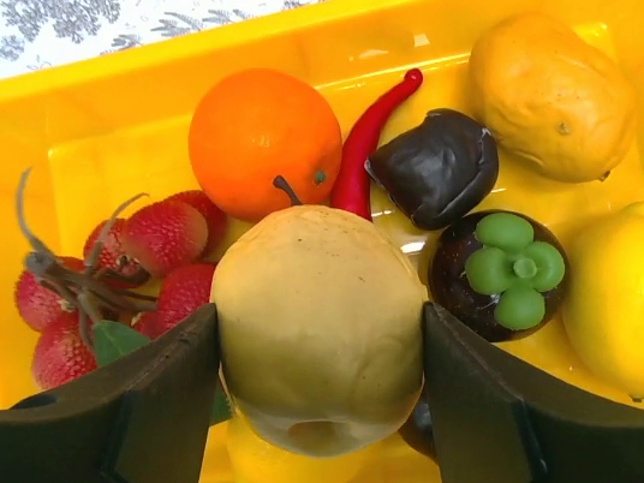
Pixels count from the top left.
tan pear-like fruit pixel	(317, 322)
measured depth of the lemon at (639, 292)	199 mm
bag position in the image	bag not found
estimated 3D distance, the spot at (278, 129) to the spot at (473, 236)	101 mm
